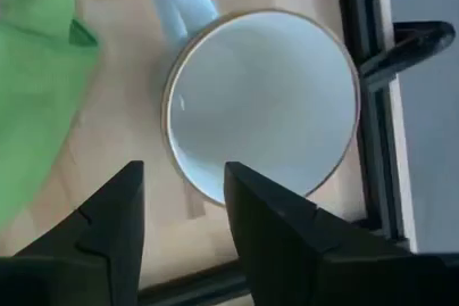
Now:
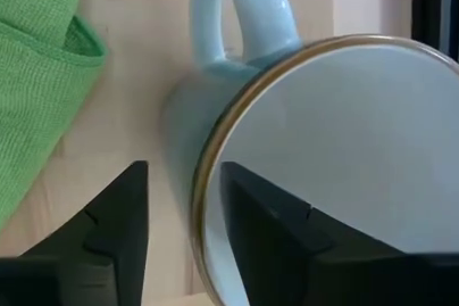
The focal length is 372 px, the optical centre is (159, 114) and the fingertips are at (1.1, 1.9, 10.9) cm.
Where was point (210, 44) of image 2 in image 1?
[177, 24]
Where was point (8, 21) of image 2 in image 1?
[28, 29]
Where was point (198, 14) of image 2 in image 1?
[161, 5]
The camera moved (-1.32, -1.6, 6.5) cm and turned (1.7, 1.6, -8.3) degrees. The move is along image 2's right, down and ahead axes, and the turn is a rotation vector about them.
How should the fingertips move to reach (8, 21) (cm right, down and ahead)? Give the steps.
Same point in image 1: (28, 29)
Lens distortion: small
Corrected for the turn = (28, 29) rotated by (-1.7, -1.6, 8.3) degrees = (30, 21)
Parallax in x = 30 − 8 = 22 px
Pixels from centre = 30 − 159 = -129 px
Depth = (focal length × move right − pixels from centre × move ahead) / parallax = (372 × (-1.32) − (-129) × 6.5) / 22 = (-491.04 − (-838.5)) / 22 = 347.46 / 22 = 15.8 cm
Right of the camera = (x − centre x) × depth / focal length = (8 − 159) × 15.8 / 372 = -6.4 cm
Down from the camera = (y − centre y) × depth / focal length = (21 − 114) × 15.8 / 372 = -4.0 cm
From the fingertips = (right, down, depth) − fingertips = (-6.4, -4.0, 15.8) − (1.1, 1.9, 10.9) = (-7.5, -5.9, 4.9) cm
Is that point where the fingertips would close? no
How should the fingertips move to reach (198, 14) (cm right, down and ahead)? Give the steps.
Same point in image 1: (161, 5)
Lens distortion: small
Corrected for the turn = (161, 5) rotated by (-1.7, -1.6, 8.3) degrees = (165, 18)
Parallax in x = 165 − 198 = -33 px
Pixels from centre = 165 − 159 = 6 px
Depth = (focal length × move right − pixels from centre × move ahead) / parallax = (372 × (-1.32) − 6 × 6.5) / (-33) = (-491.04 − 39) / (-33) = -530.04 / (-33) = 16.1 cm
Right of the camera = (x − centre x) × depth / focal length = (198 − 159) × 16.1 / 372 = 1.7 cm
Down from the camera = (y − centre y) × depth / focal length = (14 − 114) × 16.1 / 372 = -4.3 cm
From the fingertips = (right, down, depth) − fingertips = (1.7, -4.3, 16.1) − (1.1, 1.9, 10.9) = (0.6, -6.2, 5.2) cm
Is that point where the fingertips would close? no
